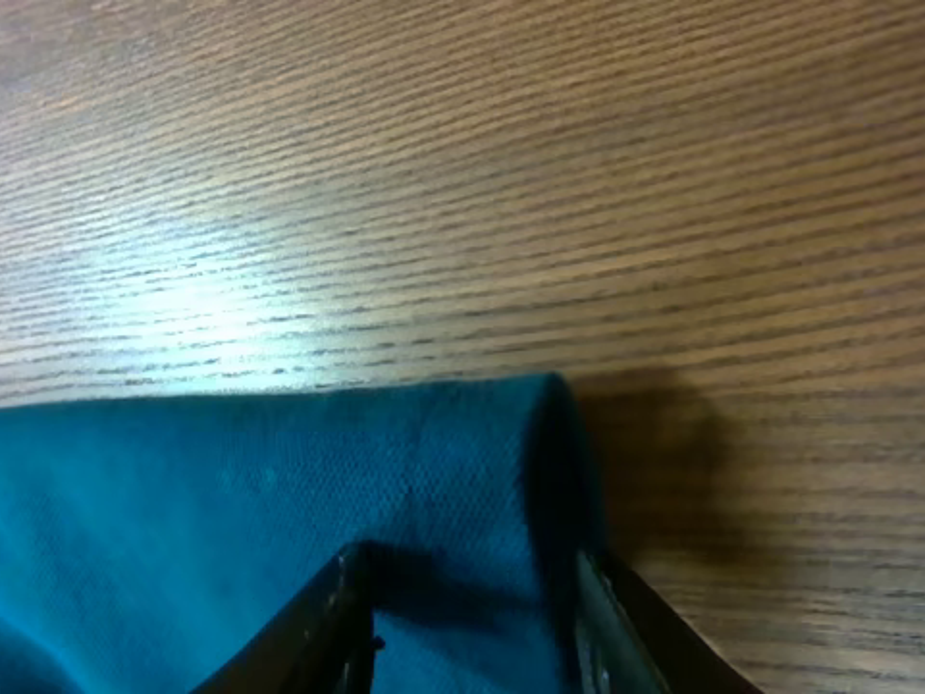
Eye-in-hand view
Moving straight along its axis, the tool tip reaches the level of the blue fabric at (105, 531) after three centimetres.
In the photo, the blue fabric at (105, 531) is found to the left of the gripper.
